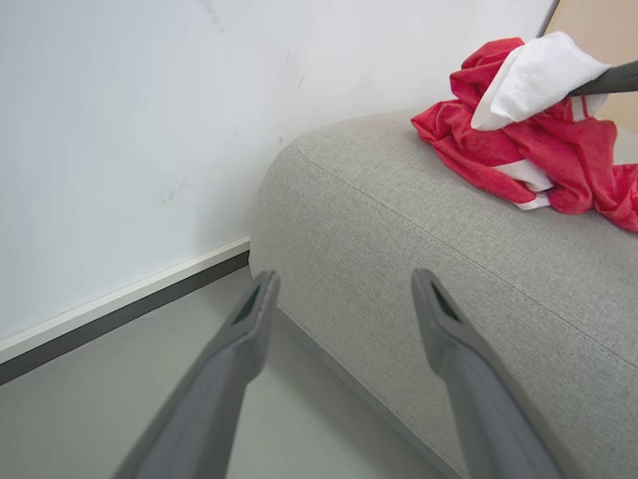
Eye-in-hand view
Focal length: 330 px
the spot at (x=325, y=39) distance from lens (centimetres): 53.0
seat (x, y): (x=514, y=328)
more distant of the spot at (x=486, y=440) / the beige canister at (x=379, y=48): No beige canister in view.
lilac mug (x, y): Not in this picture.
